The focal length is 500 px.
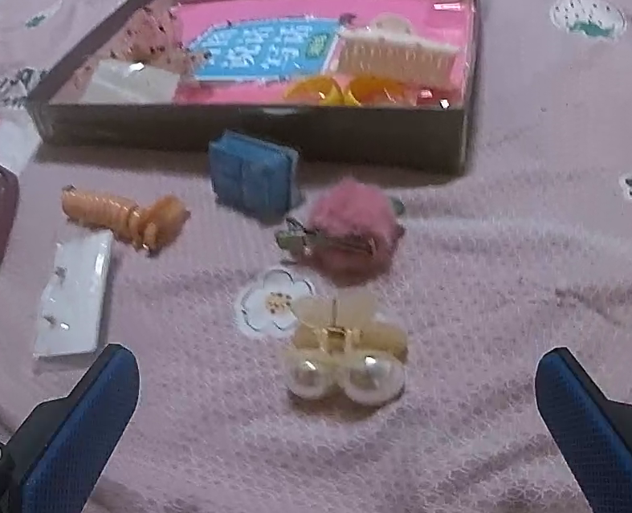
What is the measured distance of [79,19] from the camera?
45.5 centimetres

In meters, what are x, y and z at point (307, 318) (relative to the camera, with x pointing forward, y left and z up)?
(0.180, 0.003, -0.023)

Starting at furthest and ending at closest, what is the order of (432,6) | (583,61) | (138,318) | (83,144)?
(432,6)
(83,144)
(583,61)
(138,318)

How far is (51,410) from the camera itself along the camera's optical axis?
0.084 metres

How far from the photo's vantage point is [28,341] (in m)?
0.216

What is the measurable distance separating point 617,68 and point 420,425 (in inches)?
10.17

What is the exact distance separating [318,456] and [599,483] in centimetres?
10.5

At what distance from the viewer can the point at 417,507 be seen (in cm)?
14.3

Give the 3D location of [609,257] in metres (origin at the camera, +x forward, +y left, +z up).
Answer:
(0.186, -0.126, -0.003)

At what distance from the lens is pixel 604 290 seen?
0.582ft

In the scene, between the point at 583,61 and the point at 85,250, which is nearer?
the point at 85,250

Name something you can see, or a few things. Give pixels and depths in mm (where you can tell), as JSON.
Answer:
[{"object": "pink fluffy clip", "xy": [351, 230], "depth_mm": 199}, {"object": "white earring card", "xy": [73, 289], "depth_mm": 219}, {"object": "shallow dark box", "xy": [341, 128], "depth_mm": 239}, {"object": "lilac strawberry-print blanket", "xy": [502, 491], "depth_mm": 141}, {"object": "orange spiral tie", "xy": [124, 213]}]

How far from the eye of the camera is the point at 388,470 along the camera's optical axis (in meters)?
0.155

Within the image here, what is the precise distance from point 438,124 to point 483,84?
80mm

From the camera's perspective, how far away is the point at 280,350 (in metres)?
0.197

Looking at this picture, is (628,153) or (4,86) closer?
(628,153)

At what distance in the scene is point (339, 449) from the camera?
0.537 ft

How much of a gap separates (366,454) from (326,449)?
1.4 centimetres
